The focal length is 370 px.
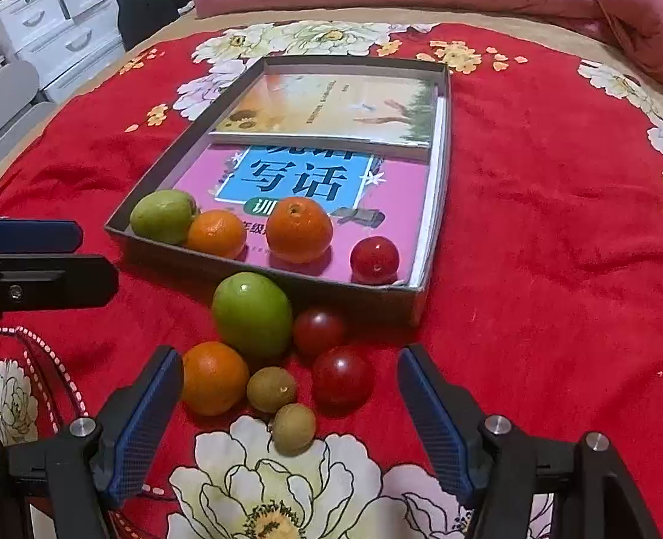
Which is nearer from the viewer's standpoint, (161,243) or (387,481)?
(387,481)

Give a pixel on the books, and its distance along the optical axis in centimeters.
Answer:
[334, 120], 32.4 centimeters

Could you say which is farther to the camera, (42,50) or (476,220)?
(42,50)

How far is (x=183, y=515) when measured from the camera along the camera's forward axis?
0.15 metres

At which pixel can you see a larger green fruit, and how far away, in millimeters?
(253,315), 189 millimeters

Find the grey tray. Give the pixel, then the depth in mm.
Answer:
(418, 294), 182 mm

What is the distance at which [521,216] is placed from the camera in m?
0.24

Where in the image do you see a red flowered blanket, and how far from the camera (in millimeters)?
(570,253), 222 millimeters

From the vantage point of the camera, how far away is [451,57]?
0.39 m

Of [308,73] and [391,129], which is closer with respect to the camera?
[391,129]

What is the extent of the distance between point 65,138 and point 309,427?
1.619 feet

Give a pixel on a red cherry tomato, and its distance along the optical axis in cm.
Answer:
[374, 261], 20.7 cm

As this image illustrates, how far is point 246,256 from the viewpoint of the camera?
24.6 cm

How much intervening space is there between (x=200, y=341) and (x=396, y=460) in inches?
5.25

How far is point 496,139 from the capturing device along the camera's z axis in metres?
0.29

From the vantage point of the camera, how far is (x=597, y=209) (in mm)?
234

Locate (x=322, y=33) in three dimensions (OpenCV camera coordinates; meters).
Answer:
(-0.005, -0.359, 0.485)

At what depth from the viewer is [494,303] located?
0.20m

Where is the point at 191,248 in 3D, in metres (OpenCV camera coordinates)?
(-0.091, -0.013, 0.228)

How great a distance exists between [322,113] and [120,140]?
0.23 meters

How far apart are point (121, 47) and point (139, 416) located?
175.4cm

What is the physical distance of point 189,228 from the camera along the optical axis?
9.70 inches
